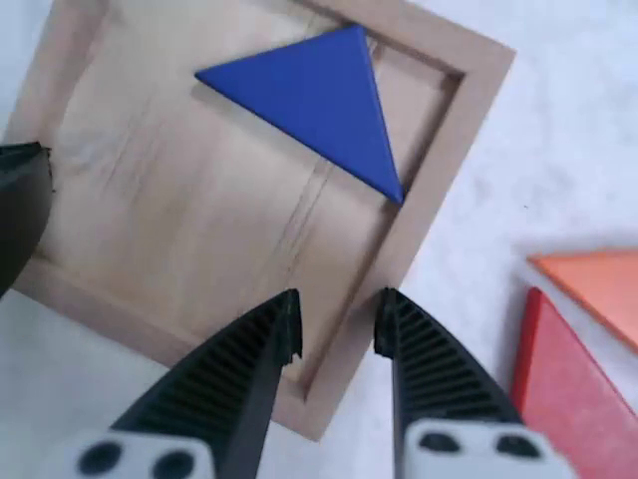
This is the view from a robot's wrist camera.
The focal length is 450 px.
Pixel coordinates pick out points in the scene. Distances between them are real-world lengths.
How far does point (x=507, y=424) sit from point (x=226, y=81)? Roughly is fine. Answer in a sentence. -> In the real scene, point (x=226, y=81) and point (x=507, y=424) are separated by 11 centimetres, point to point.
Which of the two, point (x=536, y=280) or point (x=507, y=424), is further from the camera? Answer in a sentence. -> Between point (x=507, y=424) and point (x=536, y=280), the one that lies farther from the camera is point (x=536, y=280).
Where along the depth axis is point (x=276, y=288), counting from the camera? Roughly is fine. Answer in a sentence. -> Along the camera's viewing axis, point (x=276, y=288) is 14 centimetres out.
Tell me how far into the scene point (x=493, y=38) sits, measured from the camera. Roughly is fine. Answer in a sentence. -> Relative to the camera, point (x=493, y=38) sits at a depth of 12 centimetres.
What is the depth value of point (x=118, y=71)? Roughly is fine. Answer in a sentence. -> Relative to the camera, point (x=118, y=71) sits at a depth of 13 centimetres.
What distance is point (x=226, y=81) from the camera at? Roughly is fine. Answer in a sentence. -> Along the camera's viewing axis, point (x=226, y=81) is 13 centimetres out.
